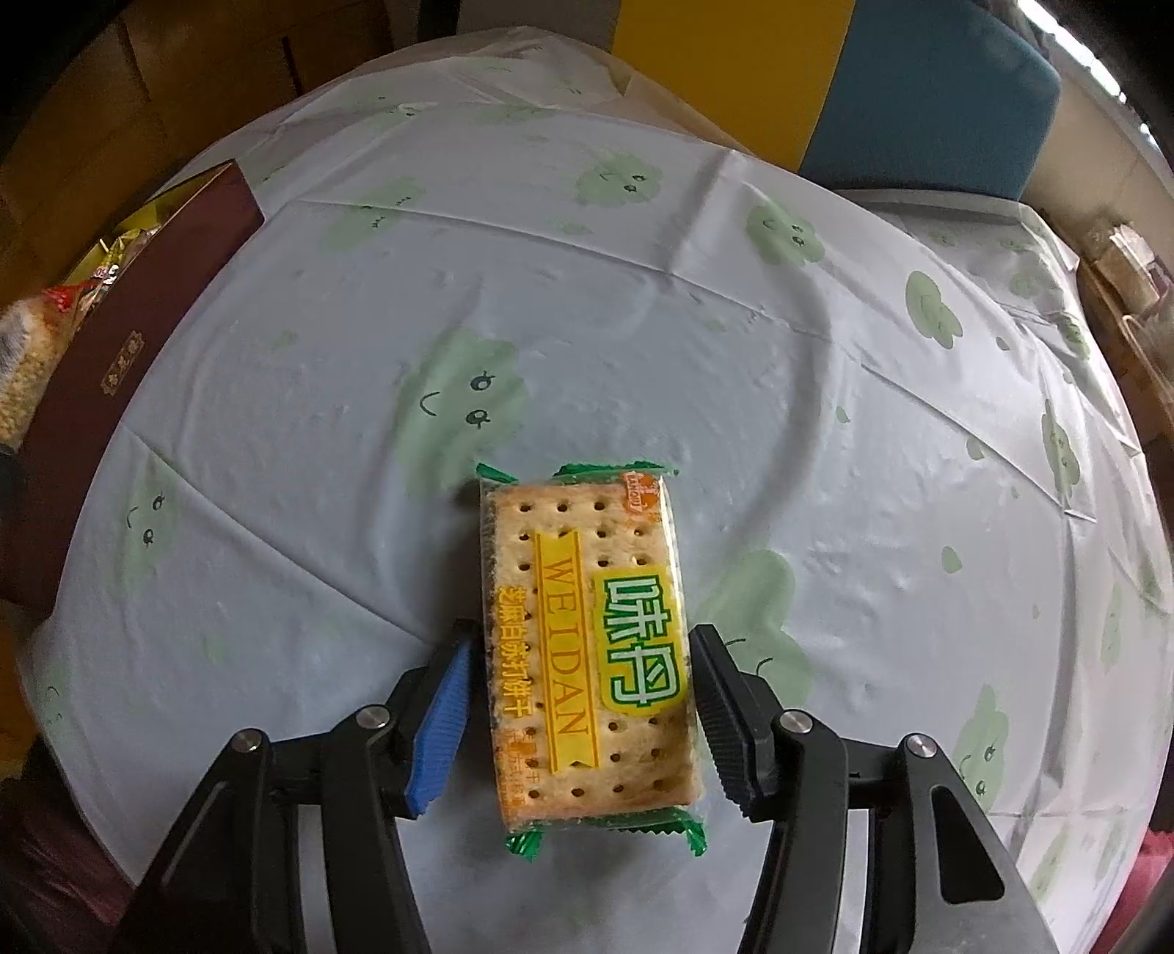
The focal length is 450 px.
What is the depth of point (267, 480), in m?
0.130
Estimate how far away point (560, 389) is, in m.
0.148
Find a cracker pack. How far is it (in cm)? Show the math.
Location: (588, 639)
Opposite edges: (487, 667), (689, 653)
Apparent size = √((689 - 487)² + (667 - 653)²) = 202 px
Physical size ≈ 4.8 cm
Depth = focal length × physical size / apparent size = 450 × 4.8 / 202 = 10.7 cm
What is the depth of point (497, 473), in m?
0.132
